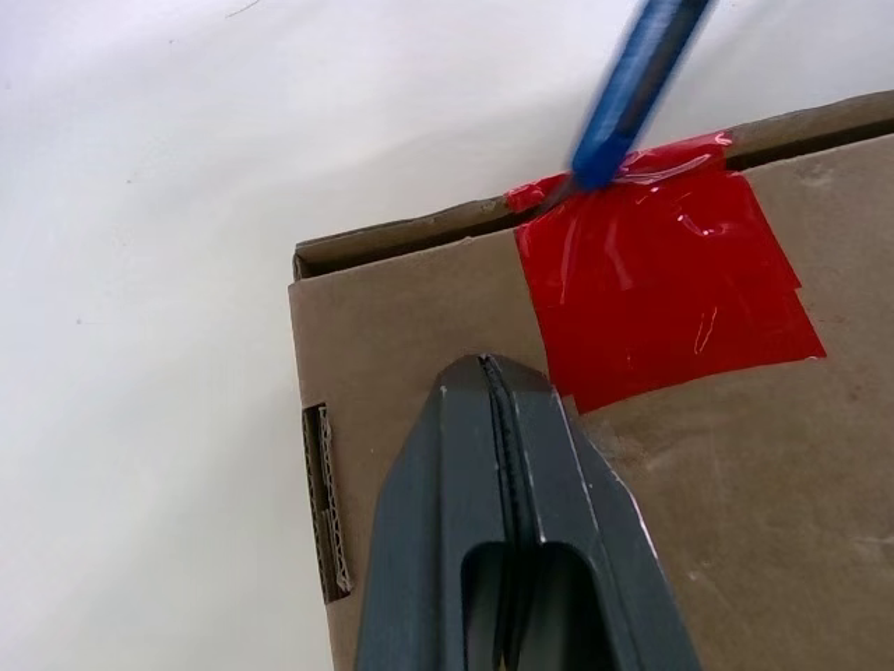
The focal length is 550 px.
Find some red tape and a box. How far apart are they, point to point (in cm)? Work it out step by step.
Red tape: pixel (662, 280), depth ~ 10.2 cm
Box: pixel (759, 469), depth ~ 9.0 cm
Gap across the image ~ 3.4 cm
Depth gap = 10.2 - 9.0 = 1.2 cm
Straight-line distance = sqrt(gap across the image**2 + depth gap**2) = sqrt(3.4**2 + 1.2**2) = 3.6 cm
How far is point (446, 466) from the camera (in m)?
0.064
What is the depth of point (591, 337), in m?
0.102
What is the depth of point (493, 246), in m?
0.109
